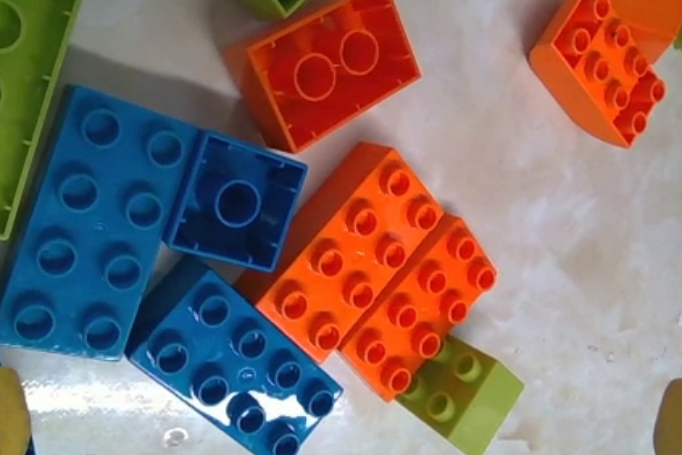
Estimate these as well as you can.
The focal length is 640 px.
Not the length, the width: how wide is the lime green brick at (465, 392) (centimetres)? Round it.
3 centimeters.
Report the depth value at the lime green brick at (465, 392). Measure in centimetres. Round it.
22 centimeters.
